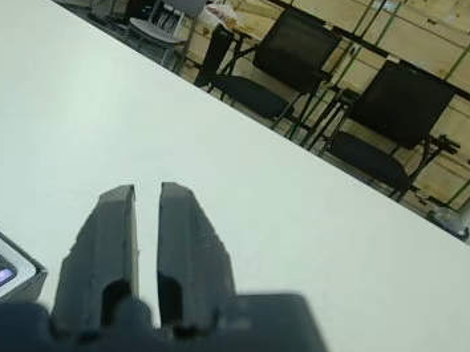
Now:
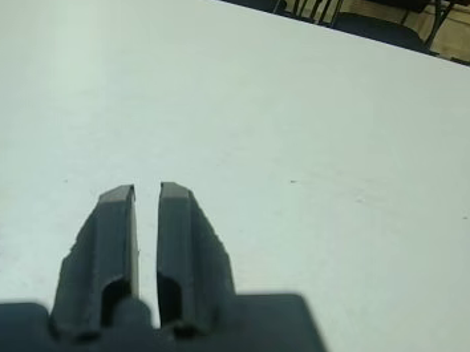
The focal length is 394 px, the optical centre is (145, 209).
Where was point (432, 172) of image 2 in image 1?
[403, 337]
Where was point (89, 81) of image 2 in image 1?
[131, 178]
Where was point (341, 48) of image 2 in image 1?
[342, 190]
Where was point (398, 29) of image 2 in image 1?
[387, 159]
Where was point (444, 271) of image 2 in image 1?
out of view
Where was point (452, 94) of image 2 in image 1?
[429, 260]
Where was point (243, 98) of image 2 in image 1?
[257, 226]
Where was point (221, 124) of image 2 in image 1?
[236, 248]
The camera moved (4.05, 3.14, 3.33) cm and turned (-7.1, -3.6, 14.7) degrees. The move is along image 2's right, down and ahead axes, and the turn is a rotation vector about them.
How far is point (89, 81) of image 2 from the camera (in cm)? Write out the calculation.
In image 1: (131, 178)
Lens distortion: small
With the camera's turn undone = (131, 178) rotated by (7.1, 3.6, -14.7) degrees = (142, 130)
Shift in x = 142 − 89 = 53 px
Pixels from centre = 142 − 145 = -3 px
Depth = (focal length × move right − pixels from centre × move ahead) / shift = (394 × 4.05 − (-3) × 3.33) / 53 = (1595.7 − (-9.99)) / 53 = 1605.69 / 53 = 30.3 cm
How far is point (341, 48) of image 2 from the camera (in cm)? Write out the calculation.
In image 1: (342, 190)
Lens distortion: small
With the camera's turn undone = (342, 190) rotated by (7.1, 3.6, -14.7) degrees = (360, 84)
Shift in y = 84 − 48 = 36 px
Pixels from centre = 84 − 209 = -125 px
Depth = (focal length × move down − pixels from centre × move ahead) / shift = (394 × 3.14 − (-125) × 3.33) / 36 = (1237.16 − (-416.25)) / 36 = 1653.41 / 36 = 45.9 cm
